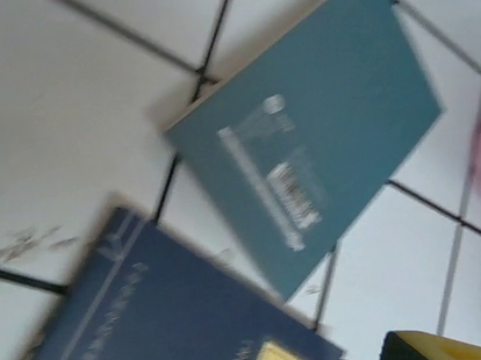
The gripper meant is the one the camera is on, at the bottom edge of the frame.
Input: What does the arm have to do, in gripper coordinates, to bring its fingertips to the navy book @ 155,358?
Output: Left by 0.9 cm / down by 6.4 cm / forward by 5.8 cm
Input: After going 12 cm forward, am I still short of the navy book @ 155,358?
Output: No
